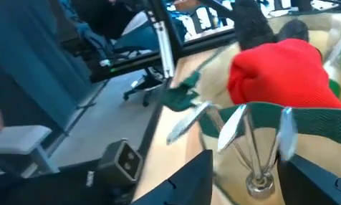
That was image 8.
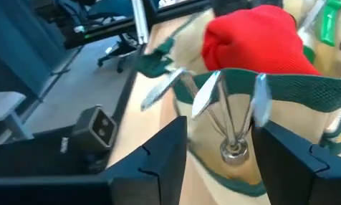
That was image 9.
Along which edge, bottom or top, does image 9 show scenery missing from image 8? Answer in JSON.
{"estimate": "bottom"}
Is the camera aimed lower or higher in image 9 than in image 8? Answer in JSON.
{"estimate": "lower"}
